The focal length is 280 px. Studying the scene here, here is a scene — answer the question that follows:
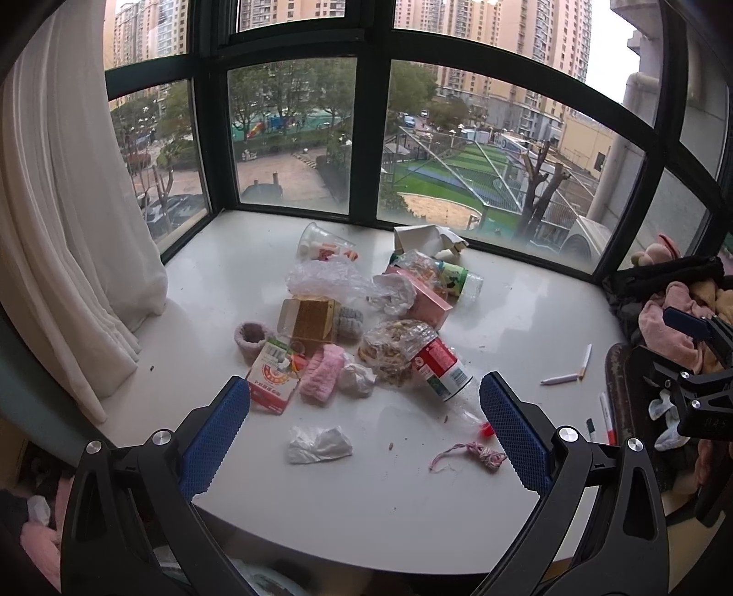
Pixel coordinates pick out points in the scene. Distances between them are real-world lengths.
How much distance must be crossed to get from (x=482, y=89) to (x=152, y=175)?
2.869ft

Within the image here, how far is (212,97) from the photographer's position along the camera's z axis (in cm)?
59.1

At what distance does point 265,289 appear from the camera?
0.613m

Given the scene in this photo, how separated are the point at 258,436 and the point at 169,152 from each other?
758mm

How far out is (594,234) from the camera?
64.8cm

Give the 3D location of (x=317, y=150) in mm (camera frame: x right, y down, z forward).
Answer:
(-134, -418, 714)

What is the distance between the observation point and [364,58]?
49.3 centimetres

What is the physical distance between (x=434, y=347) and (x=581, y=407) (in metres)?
0.375

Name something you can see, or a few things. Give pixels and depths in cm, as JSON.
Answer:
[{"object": "white counter", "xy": [527, 321], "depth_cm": 59.4}, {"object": "crumpled tissue", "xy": [319, 444], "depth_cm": 36.5}]

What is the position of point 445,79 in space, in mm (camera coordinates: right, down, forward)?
(193, -523, 505)

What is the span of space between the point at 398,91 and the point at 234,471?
2.779 ft

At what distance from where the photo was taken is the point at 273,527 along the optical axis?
27.9 cm

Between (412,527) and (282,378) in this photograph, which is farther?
(282,378)

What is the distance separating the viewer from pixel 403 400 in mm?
449

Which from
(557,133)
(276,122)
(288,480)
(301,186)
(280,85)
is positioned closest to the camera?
(288,480)

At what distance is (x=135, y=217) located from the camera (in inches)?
15.25

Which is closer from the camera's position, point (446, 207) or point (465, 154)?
point (465, 154)

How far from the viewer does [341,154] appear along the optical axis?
0.711 m
